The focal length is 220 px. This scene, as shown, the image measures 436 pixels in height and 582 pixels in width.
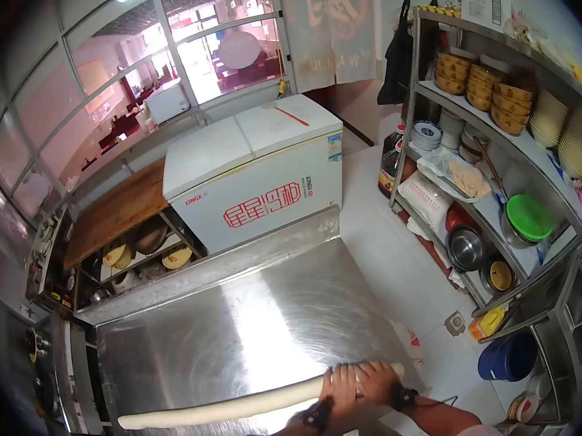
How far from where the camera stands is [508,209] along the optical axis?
2.275ft

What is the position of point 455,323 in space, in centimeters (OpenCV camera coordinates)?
(112.0, 72.2, 109.4)

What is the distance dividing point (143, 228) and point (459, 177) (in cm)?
212.1

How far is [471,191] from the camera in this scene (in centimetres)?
93.6

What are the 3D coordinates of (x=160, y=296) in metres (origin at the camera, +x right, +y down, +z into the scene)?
(-0.463, 0.269, 0.653)

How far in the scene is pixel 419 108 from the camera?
4.011ft

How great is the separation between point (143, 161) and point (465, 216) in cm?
249.0

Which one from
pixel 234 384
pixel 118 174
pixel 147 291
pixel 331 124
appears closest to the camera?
pixel 234 384

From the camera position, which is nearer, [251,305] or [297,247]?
[251,305]

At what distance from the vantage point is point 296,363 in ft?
1.720

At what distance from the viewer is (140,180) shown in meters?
1.311

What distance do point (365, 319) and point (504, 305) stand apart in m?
1.182

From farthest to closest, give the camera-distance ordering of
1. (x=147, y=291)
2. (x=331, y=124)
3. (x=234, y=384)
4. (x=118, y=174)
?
(x=118, y=174)
(x=331, y=124)
(x=147, y=291)
(x=234, y=384)

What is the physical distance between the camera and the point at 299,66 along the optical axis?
1.483 m

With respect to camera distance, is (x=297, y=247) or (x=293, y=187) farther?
(x=293, y=187)

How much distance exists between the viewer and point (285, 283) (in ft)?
2.267

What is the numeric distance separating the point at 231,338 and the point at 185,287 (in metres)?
0.234

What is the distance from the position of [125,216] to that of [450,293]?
2.202 meters

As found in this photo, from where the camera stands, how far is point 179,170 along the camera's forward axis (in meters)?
1.472

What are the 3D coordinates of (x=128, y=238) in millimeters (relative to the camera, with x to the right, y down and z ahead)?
(-1256, 147, 1379)

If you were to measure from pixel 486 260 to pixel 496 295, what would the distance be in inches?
10.12

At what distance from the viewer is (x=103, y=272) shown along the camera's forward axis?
1302mm

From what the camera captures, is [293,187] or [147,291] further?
[293,187]
